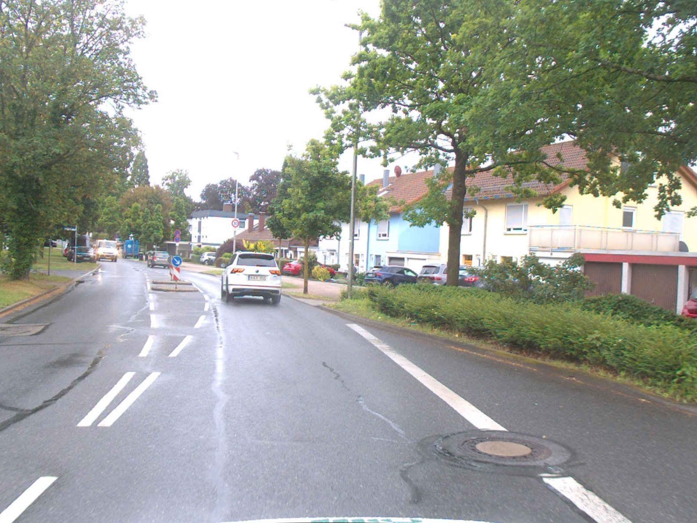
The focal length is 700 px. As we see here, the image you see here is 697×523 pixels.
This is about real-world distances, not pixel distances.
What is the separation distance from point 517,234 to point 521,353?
2667 cm

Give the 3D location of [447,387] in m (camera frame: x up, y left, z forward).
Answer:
(-1.45, -1.20, 8.57)

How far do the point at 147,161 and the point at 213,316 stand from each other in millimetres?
14065

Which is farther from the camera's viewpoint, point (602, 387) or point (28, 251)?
point (28, 251)

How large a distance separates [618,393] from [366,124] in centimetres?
1452

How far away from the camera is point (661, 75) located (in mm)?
11740

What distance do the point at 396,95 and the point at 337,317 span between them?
6.01 metres

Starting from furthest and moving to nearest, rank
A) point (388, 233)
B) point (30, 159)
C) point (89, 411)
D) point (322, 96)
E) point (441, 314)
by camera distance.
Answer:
point (388, 233) > point (30, 159) > point (322, 96) > point (441, 314) > point (89, 411)

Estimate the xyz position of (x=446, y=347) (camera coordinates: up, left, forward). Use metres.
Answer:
(-1.43, -1.71, 12.38)

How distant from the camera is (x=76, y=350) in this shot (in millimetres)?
11220

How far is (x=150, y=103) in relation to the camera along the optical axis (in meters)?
27.0

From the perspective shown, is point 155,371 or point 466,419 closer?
point 466,419

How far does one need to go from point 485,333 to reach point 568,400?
16.8 feet

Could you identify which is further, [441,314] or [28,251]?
[28,251]

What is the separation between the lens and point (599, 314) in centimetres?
983

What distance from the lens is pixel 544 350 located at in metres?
11.0

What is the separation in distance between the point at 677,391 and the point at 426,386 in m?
2.84

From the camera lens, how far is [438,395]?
26.5 feet

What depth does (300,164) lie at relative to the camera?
99.9ft

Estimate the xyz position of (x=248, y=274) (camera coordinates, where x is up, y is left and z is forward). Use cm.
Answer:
(-40, 317, 2226)

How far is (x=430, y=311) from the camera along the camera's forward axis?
1440 centimetres

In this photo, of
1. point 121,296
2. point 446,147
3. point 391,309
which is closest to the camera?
point 391,309

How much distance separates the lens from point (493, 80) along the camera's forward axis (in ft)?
38.8
